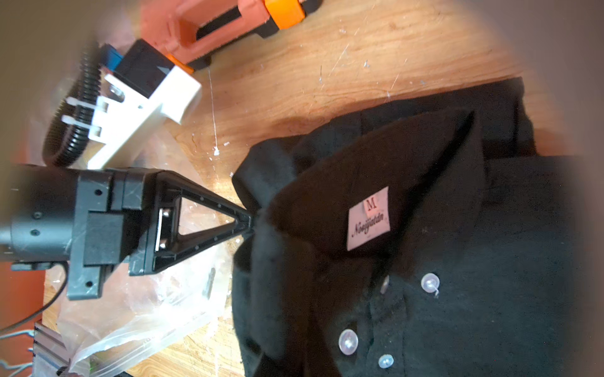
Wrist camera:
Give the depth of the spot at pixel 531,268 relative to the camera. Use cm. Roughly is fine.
The camera is 14cm from the spot at pixel 531,268.
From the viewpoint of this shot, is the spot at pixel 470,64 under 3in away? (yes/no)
no
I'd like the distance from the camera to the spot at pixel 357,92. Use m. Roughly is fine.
It's 0.23m away.
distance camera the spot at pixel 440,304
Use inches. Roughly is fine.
Around 6in.
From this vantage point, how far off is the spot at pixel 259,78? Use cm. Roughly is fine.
Approximately 29cm.
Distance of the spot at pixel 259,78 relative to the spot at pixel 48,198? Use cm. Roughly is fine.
Around 24cm.
